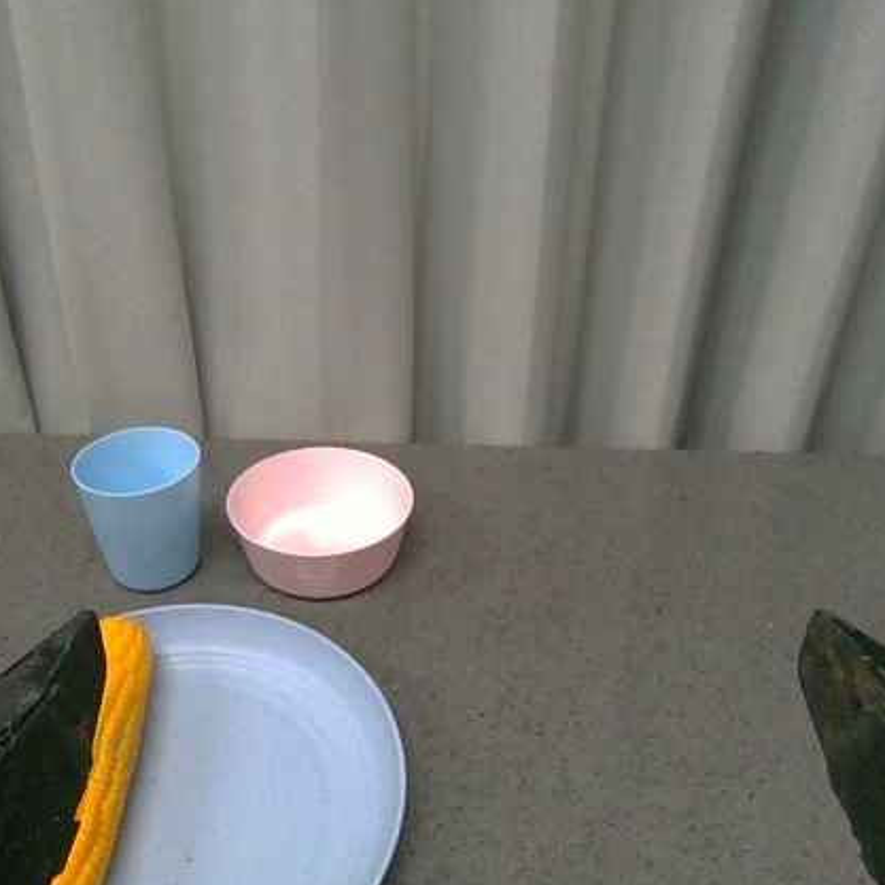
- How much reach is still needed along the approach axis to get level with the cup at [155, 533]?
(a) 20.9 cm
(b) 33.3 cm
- b
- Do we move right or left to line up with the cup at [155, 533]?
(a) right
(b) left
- b
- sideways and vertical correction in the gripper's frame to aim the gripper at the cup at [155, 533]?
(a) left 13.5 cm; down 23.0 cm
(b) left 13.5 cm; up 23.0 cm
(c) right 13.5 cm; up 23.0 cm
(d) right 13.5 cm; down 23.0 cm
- a
